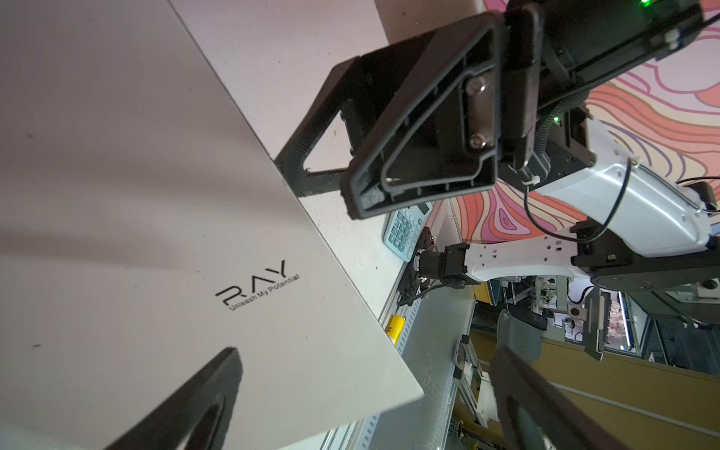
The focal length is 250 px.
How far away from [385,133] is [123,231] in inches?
4.28

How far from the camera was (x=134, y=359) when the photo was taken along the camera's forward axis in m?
0.136

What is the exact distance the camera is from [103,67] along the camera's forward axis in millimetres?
76

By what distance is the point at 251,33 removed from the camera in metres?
0.300

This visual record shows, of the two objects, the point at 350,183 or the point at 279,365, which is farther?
the point at 279,365

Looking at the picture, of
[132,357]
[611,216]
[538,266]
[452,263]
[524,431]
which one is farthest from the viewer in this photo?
[452,263]

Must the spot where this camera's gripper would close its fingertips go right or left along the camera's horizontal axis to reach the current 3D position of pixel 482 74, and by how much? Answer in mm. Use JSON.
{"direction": "right", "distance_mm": 52}

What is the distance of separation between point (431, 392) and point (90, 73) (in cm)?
82.8

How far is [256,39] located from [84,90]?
285mm

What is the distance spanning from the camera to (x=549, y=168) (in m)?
0.221

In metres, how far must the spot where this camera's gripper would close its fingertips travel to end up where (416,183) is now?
0.069

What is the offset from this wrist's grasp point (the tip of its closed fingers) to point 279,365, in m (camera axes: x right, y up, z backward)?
(-0.050, -0.031, -0.060)

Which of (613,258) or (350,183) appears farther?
(613,258)

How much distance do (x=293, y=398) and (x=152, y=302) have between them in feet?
0.349

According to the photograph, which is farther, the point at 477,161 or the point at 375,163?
the point at 477,161

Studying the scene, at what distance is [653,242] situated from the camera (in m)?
0.270

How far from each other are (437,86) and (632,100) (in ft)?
2.160

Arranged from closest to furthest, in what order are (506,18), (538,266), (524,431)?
(524,431) < (506,18) < (538,266)

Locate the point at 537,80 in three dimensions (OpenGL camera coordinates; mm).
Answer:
(82, 62, -118)

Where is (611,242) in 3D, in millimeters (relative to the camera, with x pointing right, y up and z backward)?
(320, -26, -322)

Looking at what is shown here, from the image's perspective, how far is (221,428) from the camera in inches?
3.25

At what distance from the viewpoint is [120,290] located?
0.109 meters

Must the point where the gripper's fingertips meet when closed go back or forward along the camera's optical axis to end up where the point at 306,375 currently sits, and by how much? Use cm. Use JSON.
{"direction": "forward", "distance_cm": 7.2}

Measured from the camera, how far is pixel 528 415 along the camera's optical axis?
0.076 meters

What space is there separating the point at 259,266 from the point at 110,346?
0.298ft

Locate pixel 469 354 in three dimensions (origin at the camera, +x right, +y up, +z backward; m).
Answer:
(0.389, -0.448, -0.906)

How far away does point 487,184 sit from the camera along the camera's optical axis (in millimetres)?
124
